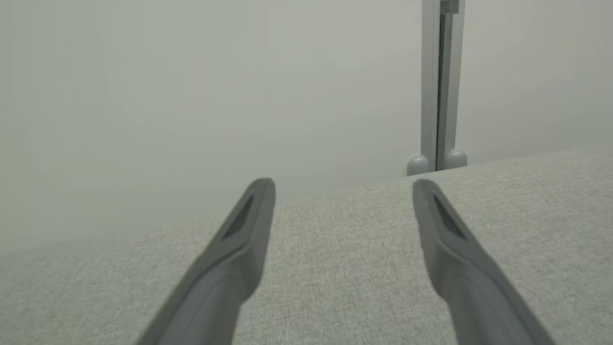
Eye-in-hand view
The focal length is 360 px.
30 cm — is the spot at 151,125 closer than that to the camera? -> Nope.
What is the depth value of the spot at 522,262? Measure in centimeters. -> Roughly 18.7 cm.
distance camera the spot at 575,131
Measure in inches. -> The camera is 24.1 in from the spot at 575,131.
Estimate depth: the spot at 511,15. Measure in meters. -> Its depth is about 0.513 m.
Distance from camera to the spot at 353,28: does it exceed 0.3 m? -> Yep.
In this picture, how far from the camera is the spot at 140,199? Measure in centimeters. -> About 60.2 cm from the camera.
